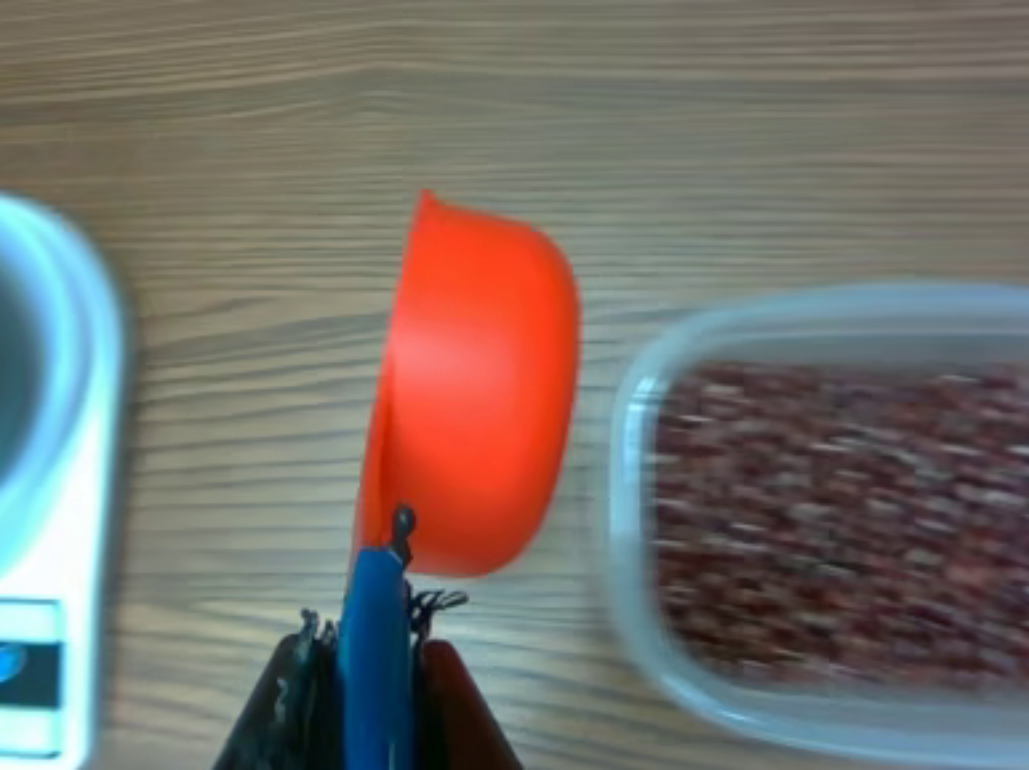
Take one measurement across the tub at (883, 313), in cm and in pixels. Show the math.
True size: about 12.1 cm
Edges: (929, 286), (929, 763)
Apparent size = 763 - 286 = 477 px
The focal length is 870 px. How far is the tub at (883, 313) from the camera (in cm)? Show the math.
Distance from the camera = focal length * true size / apparent size = 870 * 12.1 / 477 = 22.1 cm
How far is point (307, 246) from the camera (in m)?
0.349
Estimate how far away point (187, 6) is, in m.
0.390
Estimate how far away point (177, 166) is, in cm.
37.0
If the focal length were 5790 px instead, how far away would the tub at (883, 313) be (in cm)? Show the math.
Distance from the camera = focal length * true size / apparent size = 5790 * 12.1 / 477 = 146.9 cm
